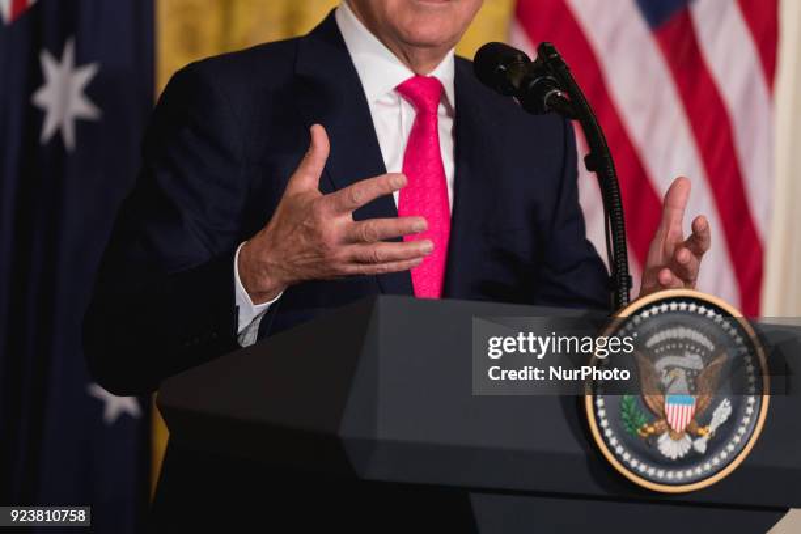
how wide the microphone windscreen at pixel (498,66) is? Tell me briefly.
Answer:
I'd put it at 0.05 m.
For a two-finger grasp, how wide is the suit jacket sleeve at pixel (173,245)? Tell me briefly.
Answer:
Approximately 0.15 m.
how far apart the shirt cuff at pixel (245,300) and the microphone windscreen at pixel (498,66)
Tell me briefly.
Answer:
Straight line: 0.40 m.
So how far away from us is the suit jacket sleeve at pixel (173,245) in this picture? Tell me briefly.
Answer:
The depth is 2.28 m.
